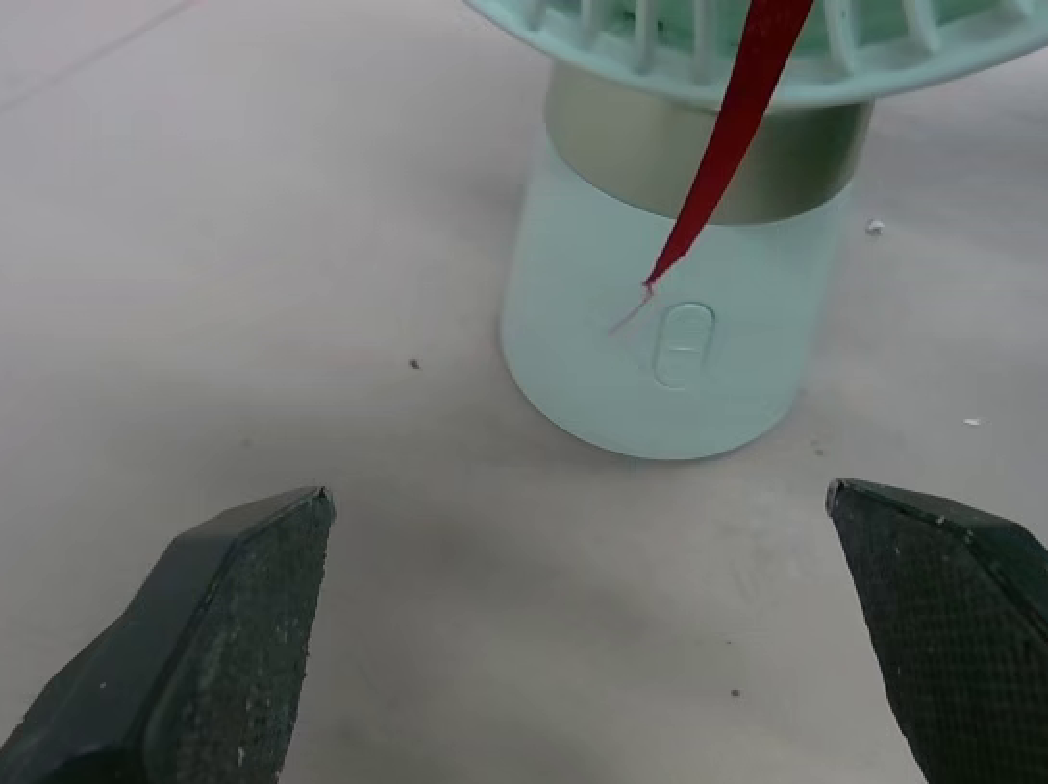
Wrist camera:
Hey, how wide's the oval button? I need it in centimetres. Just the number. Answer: 1.0
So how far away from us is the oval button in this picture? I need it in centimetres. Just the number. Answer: 15.6
